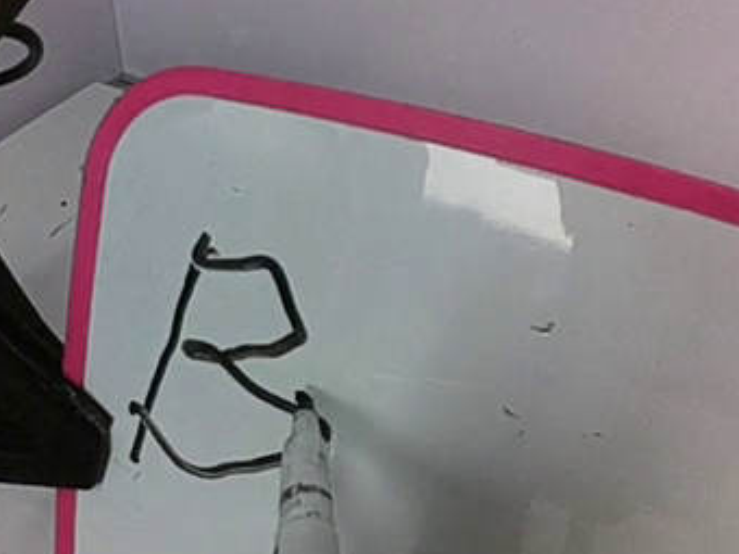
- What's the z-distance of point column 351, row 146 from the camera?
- ~125 millimeters
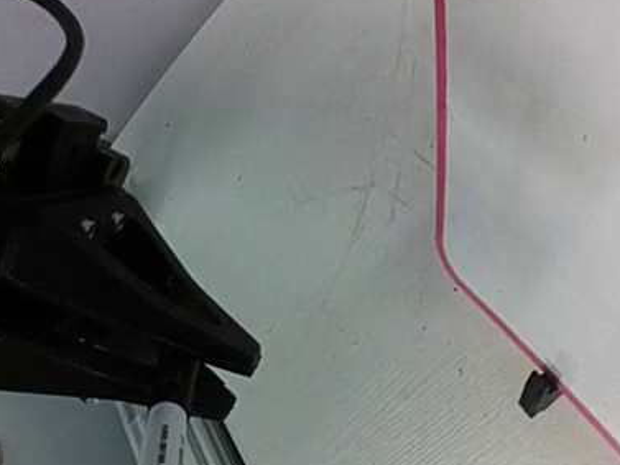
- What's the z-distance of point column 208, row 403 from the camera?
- ~158 millimeters
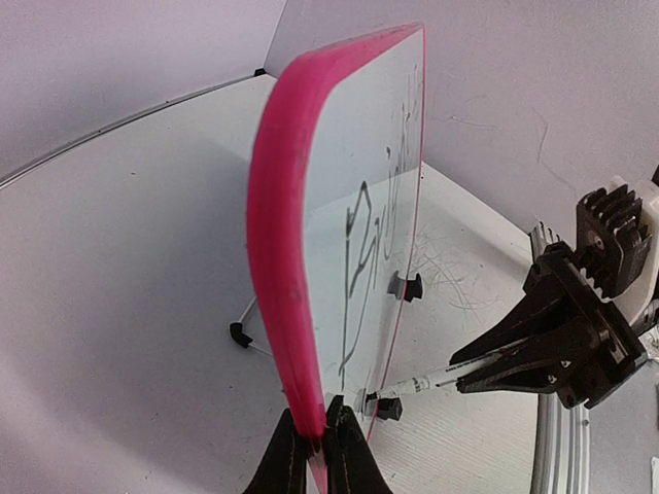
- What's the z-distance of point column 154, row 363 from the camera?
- ~259 millimeters
